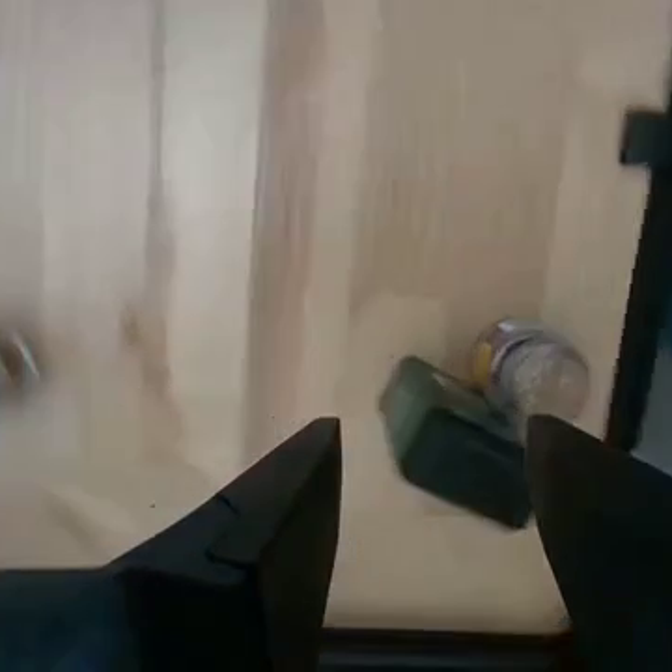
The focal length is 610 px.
the jar at [531, 364] depth along approach from fingertips (cm)	13.0
forward distance from fingertips along the gripper's pointing direction to the black box at [458, 439] (cm)	9.6
hand lateral shift for the jar at [531, 364] (cm; use signs: + is left)	-5.5
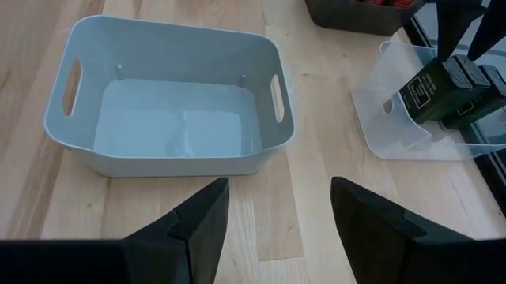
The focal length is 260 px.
the pale rectangular bin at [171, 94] depth along approach from fingertips (cm)	21.3
hand lateral shift for the pale rectangular bin (cm; use signs: + is left)	11.2
